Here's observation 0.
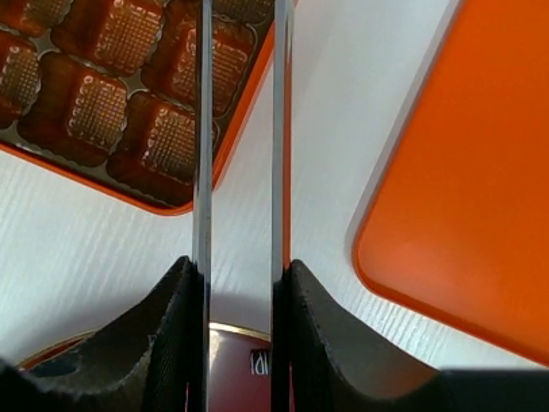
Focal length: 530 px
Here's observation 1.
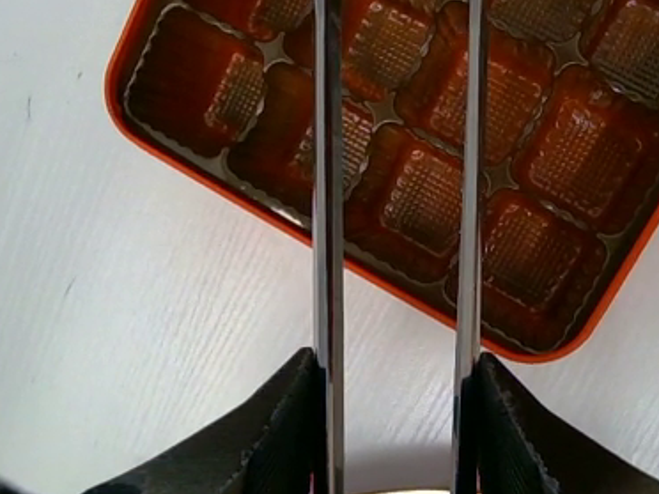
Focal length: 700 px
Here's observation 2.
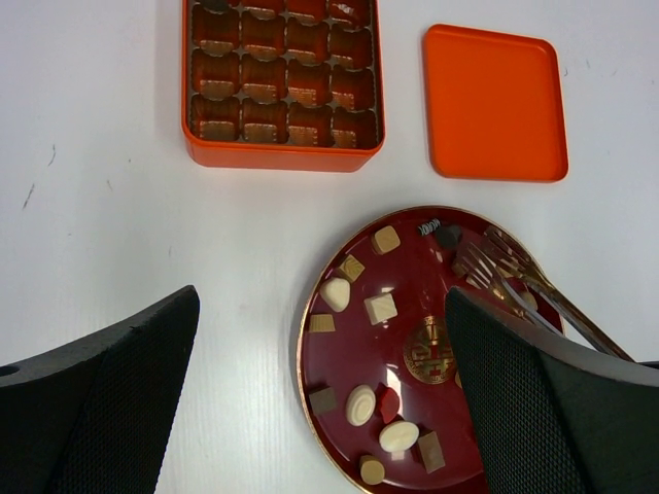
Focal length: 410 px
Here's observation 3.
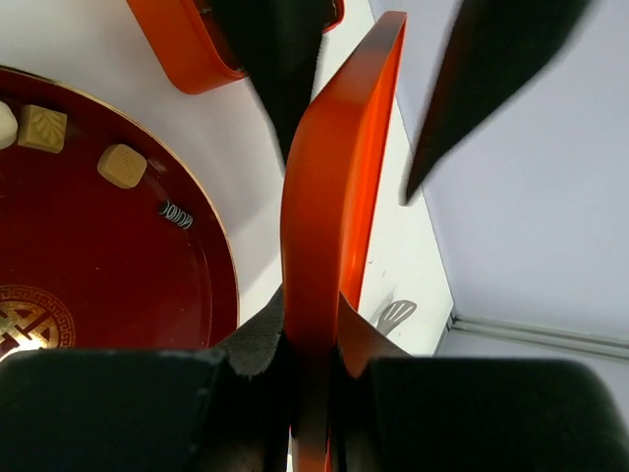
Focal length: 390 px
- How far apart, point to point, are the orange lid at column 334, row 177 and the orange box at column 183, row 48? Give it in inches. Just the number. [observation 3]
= 9.7
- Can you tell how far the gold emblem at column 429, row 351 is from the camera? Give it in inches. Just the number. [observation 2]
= 16.7
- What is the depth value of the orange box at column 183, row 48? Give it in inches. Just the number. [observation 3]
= 10.4
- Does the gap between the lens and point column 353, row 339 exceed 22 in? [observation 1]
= No.
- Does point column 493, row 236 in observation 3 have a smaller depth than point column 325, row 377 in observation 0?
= No.
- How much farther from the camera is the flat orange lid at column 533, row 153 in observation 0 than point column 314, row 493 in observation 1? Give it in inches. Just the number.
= 6.2
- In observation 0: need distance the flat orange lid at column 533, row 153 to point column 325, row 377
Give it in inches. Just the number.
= 9.9
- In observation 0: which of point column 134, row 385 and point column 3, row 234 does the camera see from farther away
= point column 3, row 234
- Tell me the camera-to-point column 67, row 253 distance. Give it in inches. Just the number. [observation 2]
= 13.8
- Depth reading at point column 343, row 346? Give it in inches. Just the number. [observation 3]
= 3.2
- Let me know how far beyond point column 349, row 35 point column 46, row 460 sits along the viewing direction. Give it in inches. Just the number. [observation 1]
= 2.3
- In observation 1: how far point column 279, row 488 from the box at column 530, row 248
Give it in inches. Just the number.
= 7.4
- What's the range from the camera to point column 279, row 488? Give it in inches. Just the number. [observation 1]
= 3.5
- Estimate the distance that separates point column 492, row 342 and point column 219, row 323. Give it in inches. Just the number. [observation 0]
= 5.9
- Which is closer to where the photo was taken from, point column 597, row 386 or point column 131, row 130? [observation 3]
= point column 597, row 386
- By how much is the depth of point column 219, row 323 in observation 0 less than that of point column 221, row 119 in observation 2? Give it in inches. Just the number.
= 4.1
